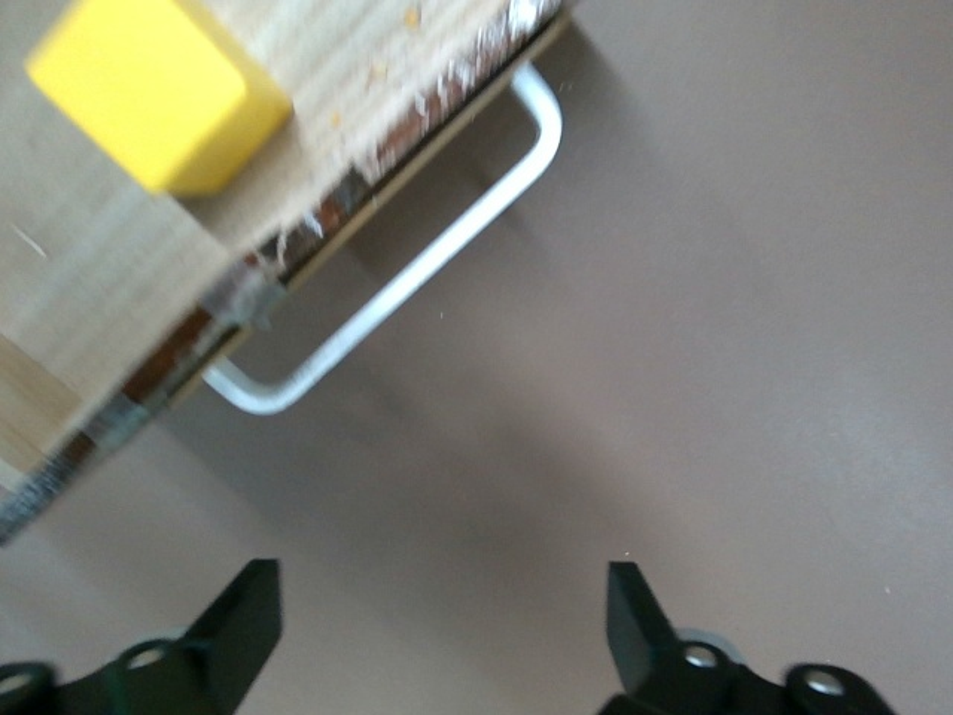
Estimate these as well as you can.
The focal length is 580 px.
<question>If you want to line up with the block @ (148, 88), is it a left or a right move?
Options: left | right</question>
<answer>left</answer>
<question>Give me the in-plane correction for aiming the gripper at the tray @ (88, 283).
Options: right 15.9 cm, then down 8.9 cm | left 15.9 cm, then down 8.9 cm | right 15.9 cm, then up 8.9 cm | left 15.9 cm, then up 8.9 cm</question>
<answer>left 15.9 cm, then up 8.9 cm</answer>
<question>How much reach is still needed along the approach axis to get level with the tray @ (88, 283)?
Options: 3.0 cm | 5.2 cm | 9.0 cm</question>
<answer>9.0 cm</answer>
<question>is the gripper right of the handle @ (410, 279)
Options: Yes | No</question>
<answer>Yes</answer>
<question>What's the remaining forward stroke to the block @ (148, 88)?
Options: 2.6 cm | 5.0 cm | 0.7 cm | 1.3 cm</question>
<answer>2.6 cm</answer>
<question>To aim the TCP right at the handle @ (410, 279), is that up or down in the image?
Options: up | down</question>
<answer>up</answer>
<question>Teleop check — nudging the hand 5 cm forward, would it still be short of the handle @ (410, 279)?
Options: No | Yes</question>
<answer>Yes</answer>
